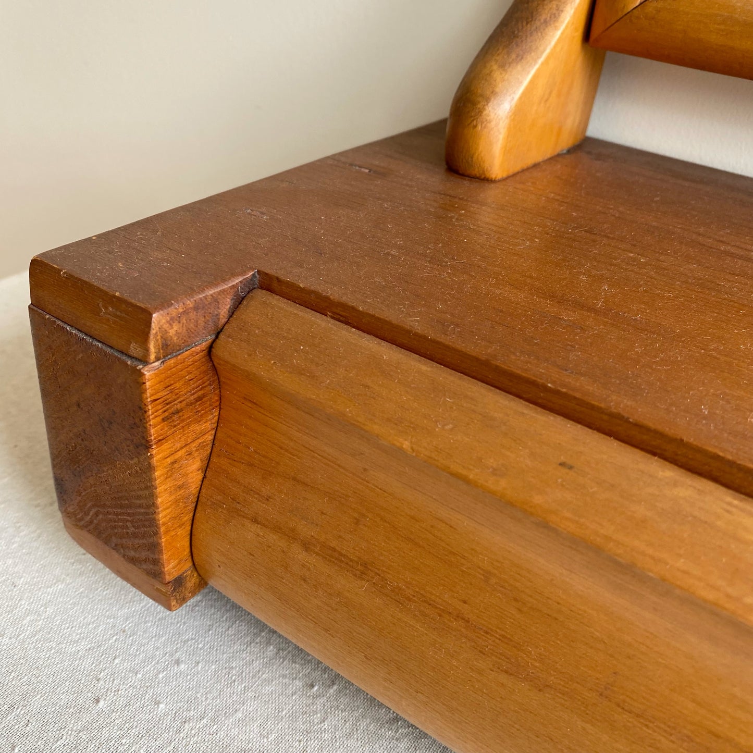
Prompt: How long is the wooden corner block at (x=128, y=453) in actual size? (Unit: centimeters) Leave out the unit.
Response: 7.0

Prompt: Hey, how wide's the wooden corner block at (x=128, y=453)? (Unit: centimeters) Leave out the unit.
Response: 4.2

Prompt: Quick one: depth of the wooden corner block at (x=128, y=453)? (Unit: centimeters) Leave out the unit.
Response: 28.3

